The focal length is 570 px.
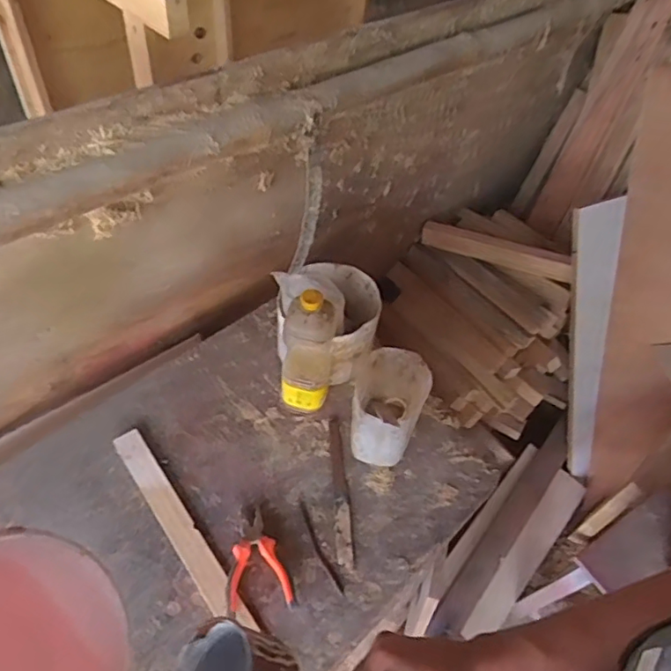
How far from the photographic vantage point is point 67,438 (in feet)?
2.963

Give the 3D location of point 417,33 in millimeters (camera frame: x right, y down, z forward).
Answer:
(148, -541, 1015)

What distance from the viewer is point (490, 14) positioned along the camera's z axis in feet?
3.622

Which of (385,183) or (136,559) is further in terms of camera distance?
(385,183)

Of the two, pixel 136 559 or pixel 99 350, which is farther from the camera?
pixel 99 350

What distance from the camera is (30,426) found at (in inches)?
38.24

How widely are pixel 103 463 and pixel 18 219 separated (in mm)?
407

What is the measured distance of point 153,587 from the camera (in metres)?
0.775

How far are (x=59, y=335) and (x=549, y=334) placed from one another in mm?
1200

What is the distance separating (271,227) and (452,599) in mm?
1069

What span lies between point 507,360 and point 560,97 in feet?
2.367

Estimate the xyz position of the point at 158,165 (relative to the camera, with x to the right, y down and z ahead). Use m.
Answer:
(-0.226, -0.218, 0.725)

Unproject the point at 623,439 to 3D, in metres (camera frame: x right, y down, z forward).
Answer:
(0.848, 0.307, 1.664)

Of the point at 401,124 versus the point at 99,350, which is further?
the point at 401,124

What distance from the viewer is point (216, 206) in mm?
931

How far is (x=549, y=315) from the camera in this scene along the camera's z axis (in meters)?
1.519

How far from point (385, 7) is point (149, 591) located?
253.6cm

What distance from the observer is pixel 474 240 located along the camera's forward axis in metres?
1.535

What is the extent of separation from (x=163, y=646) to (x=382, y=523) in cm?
34.0

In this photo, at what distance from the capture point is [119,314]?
3.149 ft

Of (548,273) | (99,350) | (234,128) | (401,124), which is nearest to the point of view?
(234,128)

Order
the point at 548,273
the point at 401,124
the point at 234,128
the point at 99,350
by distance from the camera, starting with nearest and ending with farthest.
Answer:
1. the point at 234,128
2. the point at 99,350
3. the point at 401,124
4. the point at 548,273

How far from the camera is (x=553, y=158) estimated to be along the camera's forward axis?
1.669m
